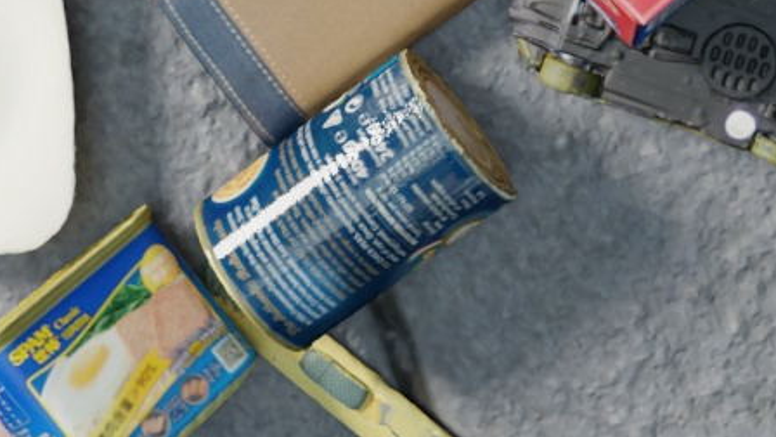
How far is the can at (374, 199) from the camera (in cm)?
64.5
